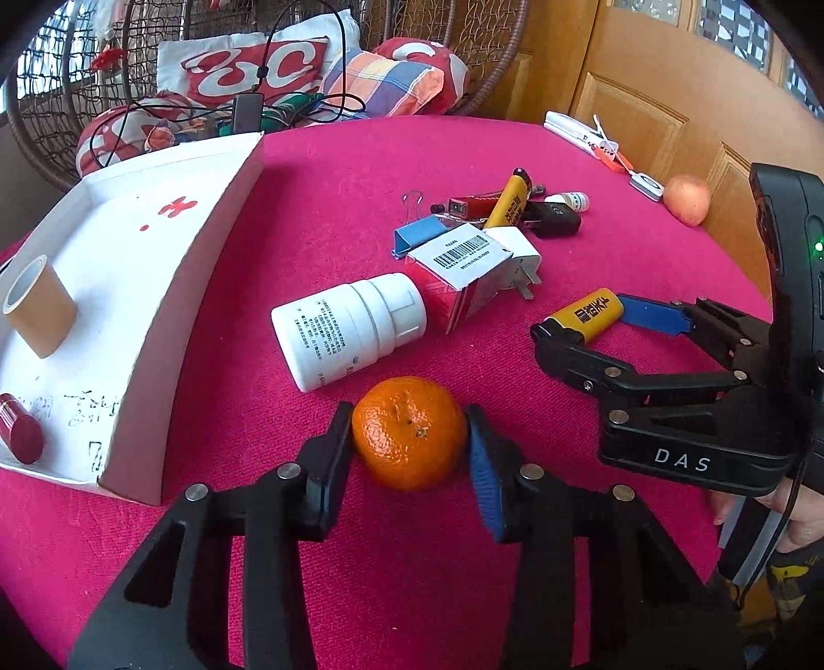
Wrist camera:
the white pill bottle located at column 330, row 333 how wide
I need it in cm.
3 cm
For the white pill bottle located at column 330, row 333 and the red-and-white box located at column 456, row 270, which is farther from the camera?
The red-and-white box
